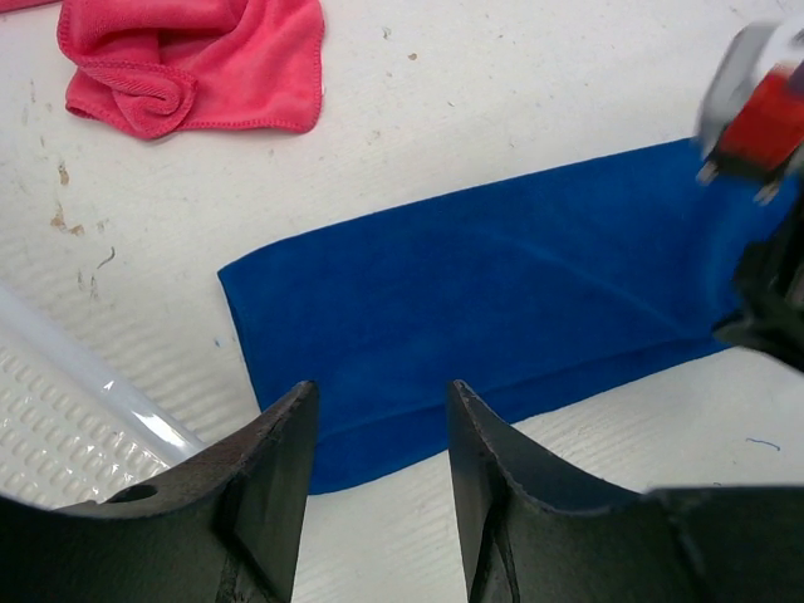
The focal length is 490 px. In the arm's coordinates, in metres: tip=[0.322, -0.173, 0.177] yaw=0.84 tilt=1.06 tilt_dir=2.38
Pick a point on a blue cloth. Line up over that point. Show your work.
Blue cloth: pixel (550, 288)
Going straight down, the gripper lands at: (378, 401)
Gap right in the picture ≈ 0.115 m
Gap up in the picture ≈ 0.074 m
Picture right, in the arm's axes = (cos(yaw), sin(yaw)) = (cos(0.84), sin(0.84)) = (0.667, 0.745)
Picture up, in the arm's axes = (-sin(yaw), cos(yaw)) = (-0.745, 0.667)
Move = gap right * picture right + gap up * picture up = 0.115 * (0.667, 0.745) + 0.074 * (-0.745, 0.667) = (0.022, 0.135) m
Target = tip + move = (0.322, -0.173) + (0.022, 0.135) = (0.344, -0.038) m
Distance to move = sqrt(0.022^2 + 0.135^2) = 0.137 m
Lined up already (within 0.02 m)? 0.137 >= 0.02, so no
